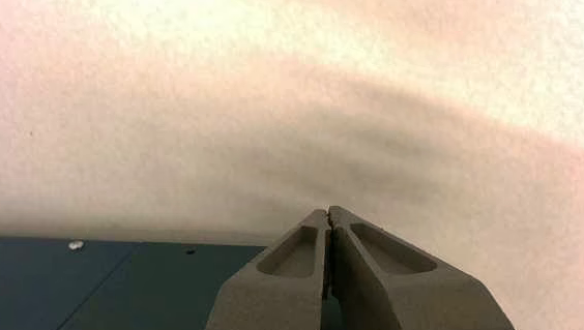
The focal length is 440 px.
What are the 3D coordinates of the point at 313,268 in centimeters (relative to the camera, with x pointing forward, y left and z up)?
(9.4, -0.5, -2.2)

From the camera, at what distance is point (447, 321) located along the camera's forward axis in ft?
0.240

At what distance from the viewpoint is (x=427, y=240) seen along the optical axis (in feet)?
0.677

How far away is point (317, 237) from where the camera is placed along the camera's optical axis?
0.112 metres

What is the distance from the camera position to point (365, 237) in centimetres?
11.3

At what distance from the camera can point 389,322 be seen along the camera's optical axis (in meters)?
0.078

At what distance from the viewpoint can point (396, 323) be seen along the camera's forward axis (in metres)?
0.075

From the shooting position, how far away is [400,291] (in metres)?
0.082

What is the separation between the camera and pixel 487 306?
0.248ft

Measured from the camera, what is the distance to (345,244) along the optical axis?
11.3 cm

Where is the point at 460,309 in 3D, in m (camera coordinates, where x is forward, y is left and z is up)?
(0.075, -0.029, -0.025)
